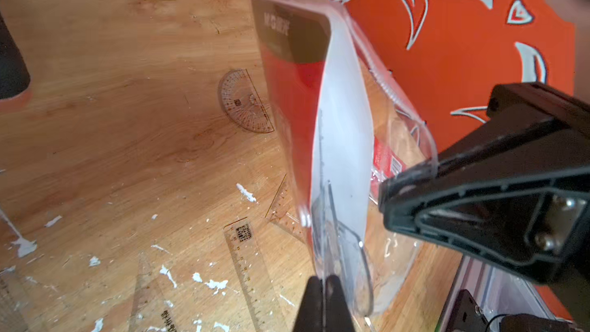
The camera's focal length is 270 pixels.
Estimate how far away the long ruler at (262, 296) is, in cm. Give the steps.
True size ≈ 2.9 cm
Opposite edges: (246, 302), (274, 293)
Size in the image = √((274 - 246)² + (302 - 293)²) = 29 px
Distance = focal length × true size / size in the image = 270 × 2.9 / 29 = 27.0 cm
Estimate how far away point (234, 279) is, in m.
0.269
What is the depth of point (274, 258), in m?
0.301
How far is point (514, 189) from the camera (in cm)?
11.5
